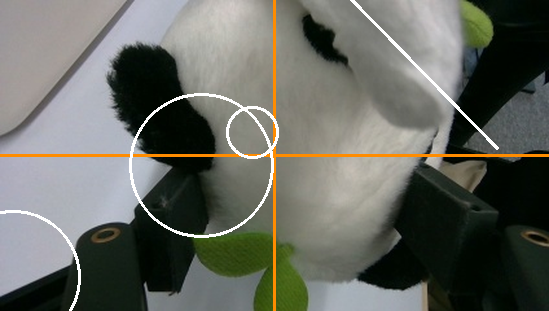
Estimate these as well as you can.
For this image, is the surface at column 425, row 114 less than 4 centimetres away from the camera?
Nope.
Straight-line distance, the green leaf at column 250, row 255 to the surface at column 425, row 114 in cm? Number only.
6.6
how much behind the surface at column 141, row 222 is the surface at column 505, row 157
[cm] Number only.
95.2
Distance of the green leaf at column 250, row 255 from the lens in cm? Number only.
8.3
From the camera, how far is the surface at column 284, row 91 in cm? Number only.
9.1
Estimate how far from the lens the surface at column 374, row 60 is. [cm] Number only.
7.8
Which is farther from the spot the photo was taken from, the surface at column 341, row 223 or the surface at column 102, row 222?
surface at column 102, row 222
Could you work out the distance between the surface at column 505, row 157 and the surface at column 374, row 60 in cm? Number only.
124.6
